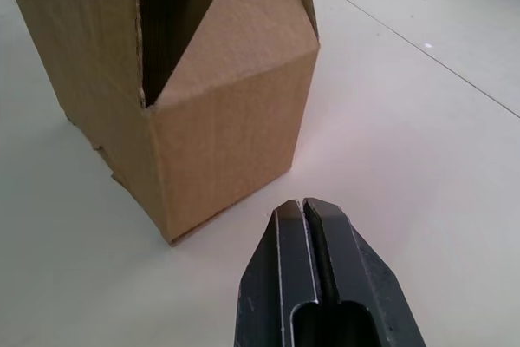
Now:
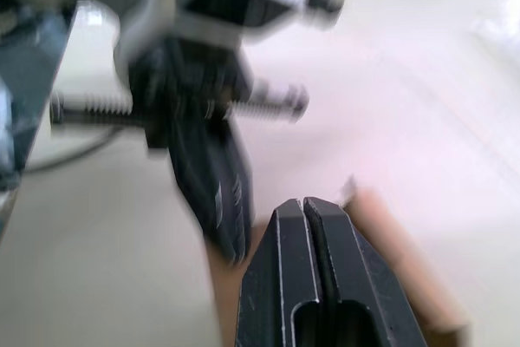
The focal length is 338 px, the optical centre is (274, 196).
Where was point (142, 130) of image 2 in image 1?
out of view
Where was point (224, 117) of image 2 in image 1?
moved
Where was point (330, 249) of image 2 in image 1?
on the gripper
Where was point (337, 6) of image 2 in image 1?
out of view
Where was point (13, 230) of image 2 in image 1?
out of view
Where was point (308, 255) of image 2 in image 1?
on the gripper
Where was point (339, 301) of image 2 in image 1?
on the gripper
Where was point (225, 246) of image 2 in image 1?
moved
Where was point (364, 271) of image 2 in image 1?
on the gripper
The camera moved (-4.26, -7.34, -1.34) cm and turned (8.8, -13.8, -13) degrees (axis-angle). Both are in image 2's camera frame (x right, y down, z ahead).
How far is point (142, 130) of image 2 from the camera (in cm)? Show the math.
Match in image 1: out of view, so can't triangulate
Depth ≈ 16.4 cm
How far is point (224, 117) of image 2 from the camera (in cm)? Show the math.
Match in image 1: it moved, so can't triangulate
Depth ≈ 15.7 cm
